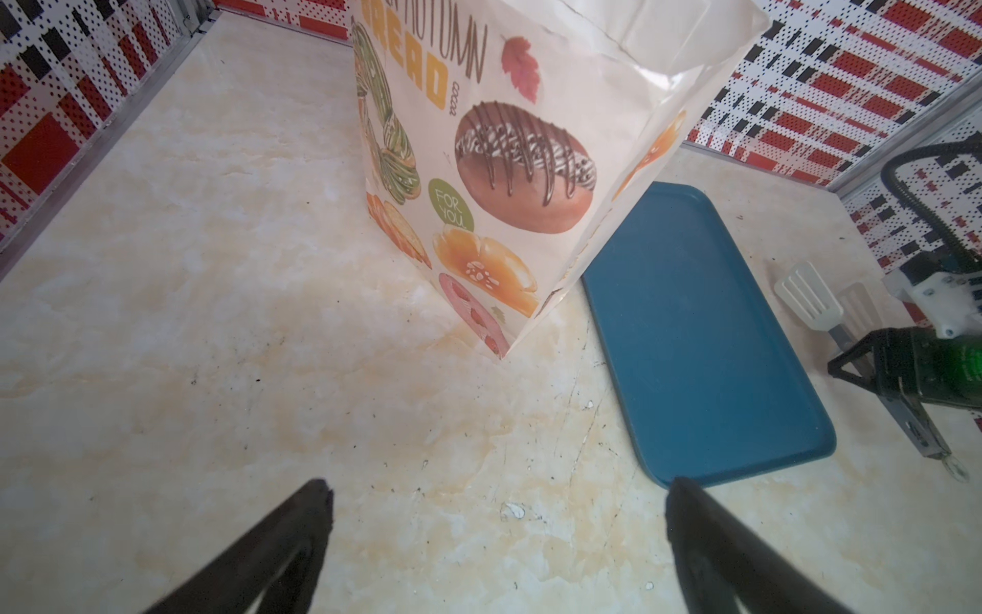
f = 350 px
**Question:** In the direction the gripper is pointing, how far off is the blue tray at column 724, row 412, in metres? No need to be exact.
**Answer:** About 0.22 metres.

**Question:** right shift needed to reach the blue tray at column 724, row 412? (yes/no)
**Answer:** Yes.

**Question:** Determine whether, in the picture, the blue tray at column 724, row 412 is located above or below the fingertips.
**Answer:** Above.

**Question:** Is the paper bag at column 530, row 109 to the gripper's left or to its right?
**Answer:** Right.

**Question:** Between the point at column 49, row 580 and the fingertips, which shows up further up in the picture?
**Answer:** The fingertips.

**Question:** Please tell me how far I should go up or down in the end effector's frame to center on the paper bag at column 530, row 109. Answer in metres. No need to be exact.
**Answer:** Up: 0.09 metres.

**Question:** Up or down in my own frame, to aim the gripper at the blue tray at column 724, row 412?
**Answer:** Down.

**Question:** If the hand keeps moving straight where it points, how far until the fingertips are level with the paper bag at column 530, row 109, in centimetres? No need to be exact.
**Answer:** About 10 centimetres.

